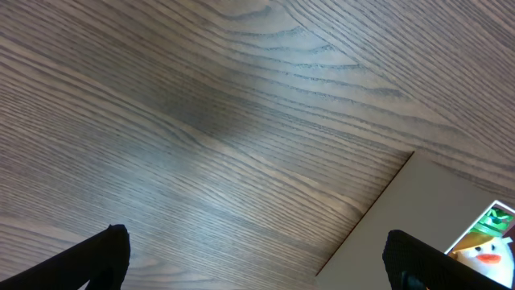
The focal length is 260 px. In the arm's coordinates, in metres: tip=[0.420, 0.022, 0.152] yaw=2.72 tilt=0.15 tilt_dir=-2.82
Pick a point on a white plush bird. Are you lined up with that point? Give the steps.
White plush bird: pixel (481, 250)
Where the gripper would land: (238, 122)
Offset right in the image ≈ 0.256 m
Offset up in the image ≈ -0.134 m
Image right, in the arm's axes = (cos(yaw), sin(yaw)) = (cos(2.72), sin(2.72)) = (-0.912, 0.409)
Image up, in the arm's axes = (-sin(yaw), cos(yaw)) = (-0.409, -0.912)
Move = offset right × image right + offset up × image up = 0.256 × (-0.912, 0.409) + (-0.134) × (-0.409, -0.912) = (-0.179, 0.227) m
Goal = tip + move = (0.420, 0.022) + (-0.179, 0.227) = (0.241, 0.249) m
Length of the move = √((-0.179)² + 0.227²) = 0.289 m
Lined up (within 0.02 m)? 0.289 ≥ 0.02, so no
